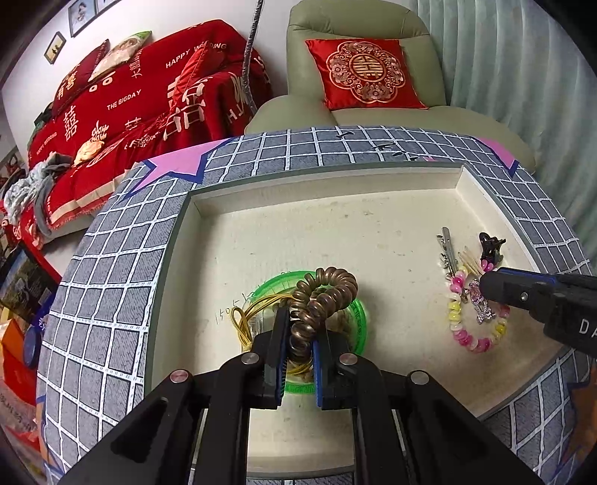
Q: What distance is point (x=421, y=250) from the camera at?
A: It's 6.7 inches away.
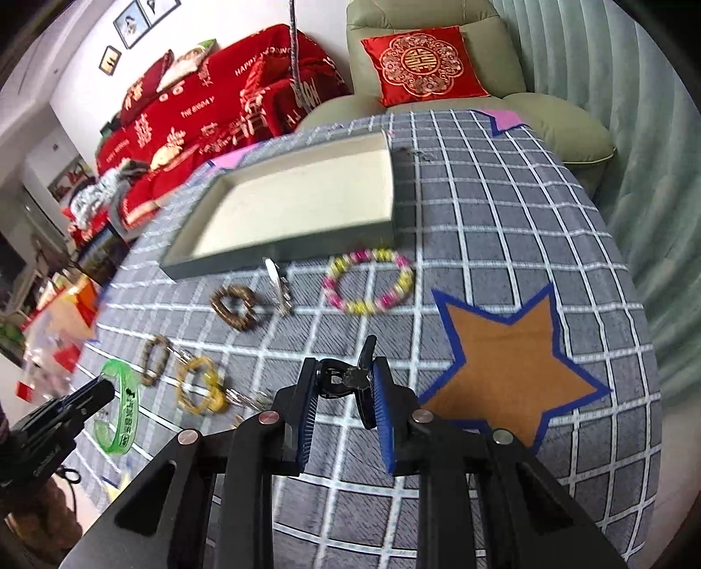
Q: What distance is point (x=174, y=100) from the camera at?
A: It's 47.5 inches away.
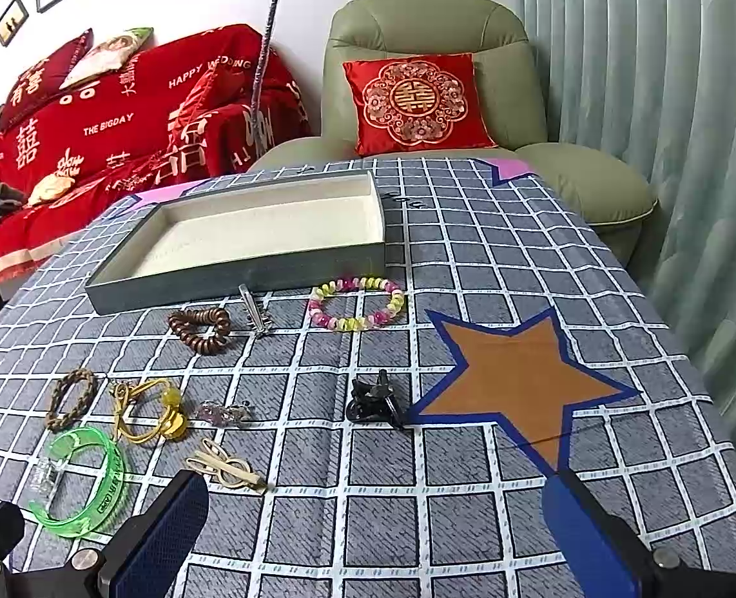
Q: What distance is point (x=513, y=34) from the camera at?
A: It's 45.6 inches away.
